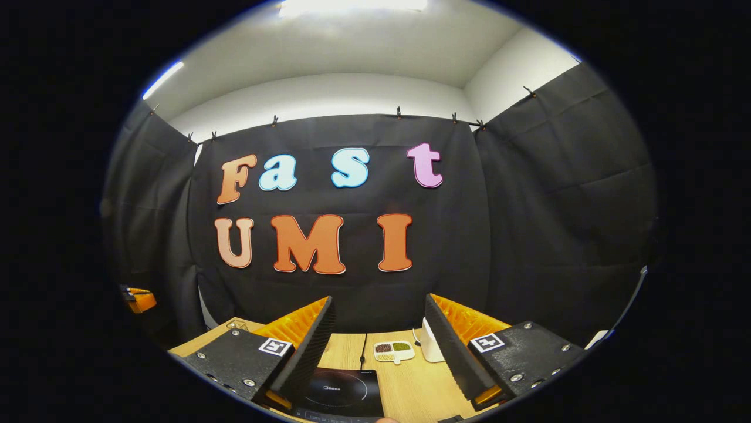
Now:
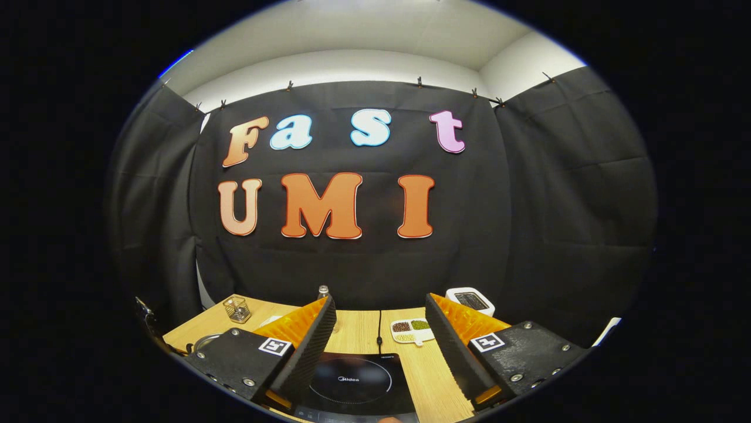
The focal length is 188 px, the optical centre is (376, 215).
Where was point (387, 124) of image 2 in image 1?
[365, 164]
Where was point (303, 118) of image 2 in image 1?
[288, 159]
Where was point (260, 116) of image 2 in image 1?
[248, 154]
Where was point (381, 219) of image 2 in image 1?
[363, 255]
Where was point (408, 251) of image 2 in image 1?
[388, 282]
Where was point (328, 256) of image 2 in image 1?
[316, 288]
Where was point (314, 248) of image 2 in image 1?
[304, 282]
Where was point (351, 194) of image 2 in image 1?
[334, 235]
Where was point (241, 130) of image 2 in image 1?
[232, 167]
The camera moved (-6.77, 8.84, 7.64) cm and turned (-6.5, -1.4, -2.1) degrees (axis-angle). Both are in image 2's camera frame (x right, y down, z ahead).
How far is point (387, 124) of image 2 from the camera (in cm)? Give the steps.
Match in image 1: (365, 164)
Lens distortion: too large to triangulate
Estimated depth ≈ 77.6 cm
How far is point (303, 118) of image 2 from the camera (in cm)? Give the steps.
Match in image 1: (288, 159)
Lens distortion: too large to triangulate
Estimated depth ≈ 73.7 cm
